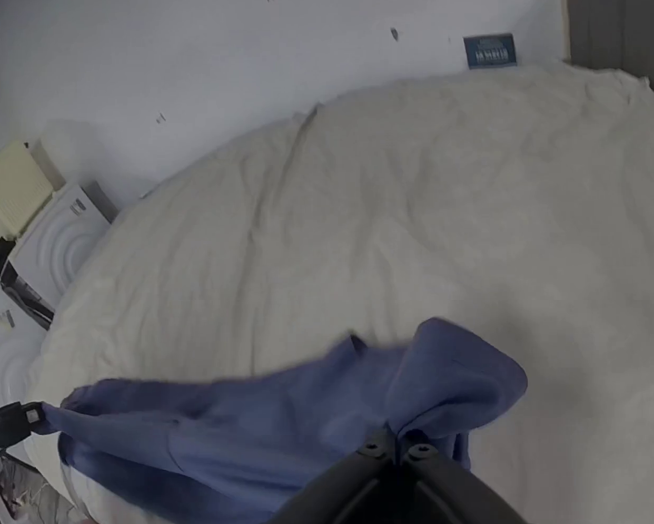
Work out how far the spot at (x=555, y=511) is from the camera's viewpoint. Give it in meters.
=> Looks like 0.098m.
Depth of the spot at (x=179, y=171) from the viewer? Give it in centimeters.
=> I'd say 118.8cm.
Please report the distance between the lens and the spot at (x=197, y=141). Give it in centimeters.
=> Looks like 119.8cm.
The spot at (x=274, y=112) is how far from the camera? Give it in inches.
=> It's about 42.6in away.
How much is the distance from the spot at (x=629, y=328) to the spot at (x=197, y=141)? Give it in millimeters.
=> I get 1446mm.
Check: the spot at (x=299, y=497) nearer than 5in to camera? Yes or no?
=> yes
